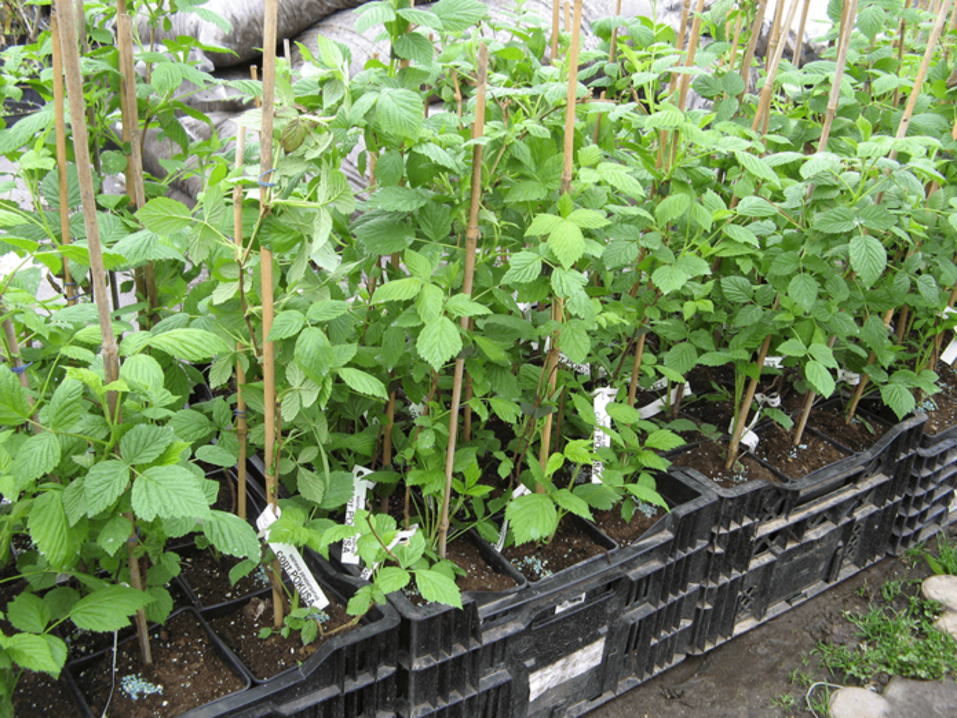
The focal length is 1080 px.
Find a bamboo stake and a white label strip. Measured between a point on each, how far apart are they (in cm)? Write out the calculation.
Bamboo stake: pixel (464, 291), depth ≈ 110.8 cm
White label strip: pixel (292, 564), depth ≈ 108.0 cm
Difference in the image plane ≈ 32.4 cm
Depth difference = 110.8 - 108.0 = 2.8 cm
Distance = √(difference in the image plane² + depth difference²) = √(32.4² + 2.8²) = 32.5 cm
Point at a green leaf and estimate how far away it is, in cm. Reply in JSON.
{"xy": [108, 608], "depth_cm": 97.5}
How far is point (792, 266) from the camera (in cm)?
131.4
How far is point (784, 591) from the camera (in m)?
1.52
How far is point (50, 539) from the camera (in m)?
0.90
